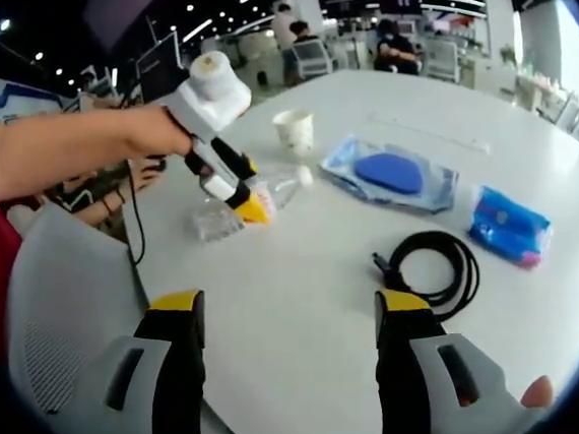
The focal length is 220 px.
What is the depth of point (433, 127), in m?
0.388
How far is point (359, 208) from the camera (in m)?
0.276
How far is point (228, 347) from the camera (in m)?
0.175
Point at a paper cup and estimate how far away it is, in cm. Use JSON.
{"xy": [295, 124], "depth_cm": 33.8}
